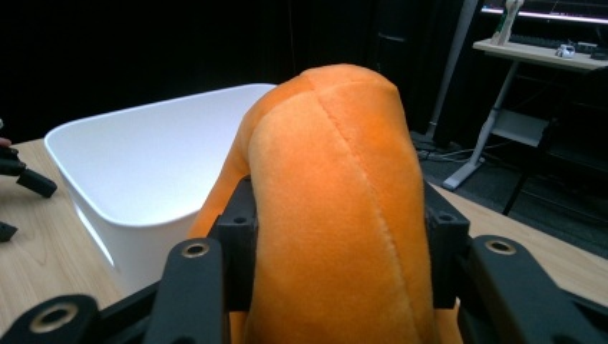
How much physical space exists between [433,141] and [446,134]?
0.306 ft

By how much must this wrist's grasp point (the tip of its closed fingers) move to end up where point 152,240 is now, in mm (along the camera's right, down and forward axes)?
(-95, 31, 66)

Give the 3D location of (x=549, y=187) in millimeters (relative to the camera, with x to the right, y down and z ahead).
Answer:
(1402, 81, 1750)

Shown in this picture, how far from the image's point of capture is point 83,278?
1.008ft

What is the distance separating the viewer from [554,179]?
1.764m

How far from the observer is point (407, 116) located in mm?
2167

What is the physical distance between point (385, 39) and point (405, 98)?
0.687m

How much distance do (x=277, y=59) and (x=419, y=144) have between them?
1.085 m

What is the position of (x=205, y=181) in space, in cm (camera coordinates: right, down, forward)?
(-12.1, 1.1, 38.8)

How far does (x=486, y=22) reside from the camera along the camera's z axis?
1619mm

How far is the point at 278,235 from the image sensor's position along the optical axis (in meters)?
0.070

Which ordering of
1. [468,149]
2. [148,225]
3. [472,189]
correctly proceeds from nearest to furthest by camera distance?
[148,225] → [472,189] → [468,149]

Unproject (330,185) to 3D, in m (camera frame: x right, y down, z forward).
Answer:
(0.006, 0.003, 0.069)

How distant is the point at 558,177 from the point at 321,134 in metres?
2.212

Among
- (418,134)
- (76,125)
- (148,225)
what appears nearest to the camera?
(148,225)

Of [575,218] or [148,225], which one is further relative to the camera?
[575,218]

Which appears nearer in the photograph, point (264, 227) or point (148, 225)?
point (264, 227)

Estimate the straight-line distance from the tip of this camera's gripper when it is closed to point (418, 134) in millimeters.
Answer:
2216

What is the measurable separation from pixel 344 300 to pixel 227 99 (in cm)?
34.2

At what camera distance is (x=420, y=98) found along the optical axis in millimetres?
2077

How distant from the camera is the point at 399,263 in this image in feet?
0.217

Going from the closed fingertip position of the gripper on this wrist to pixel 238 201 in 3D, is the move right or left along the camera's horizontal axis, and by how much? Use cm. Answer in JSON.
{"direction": "left", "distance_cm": 2.6}

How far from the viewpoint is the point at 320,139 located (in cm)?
7.3

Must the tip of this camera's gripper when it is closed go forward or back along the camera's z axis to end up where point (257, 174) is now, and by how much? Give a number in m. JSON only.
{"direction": "back", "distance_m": 0.034}

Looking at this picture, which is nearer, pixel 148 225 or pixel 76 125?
pixel 148 225

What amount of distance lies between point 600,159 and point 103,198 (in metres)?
1.559

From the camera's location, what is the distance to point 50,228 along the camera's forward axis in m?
0.360
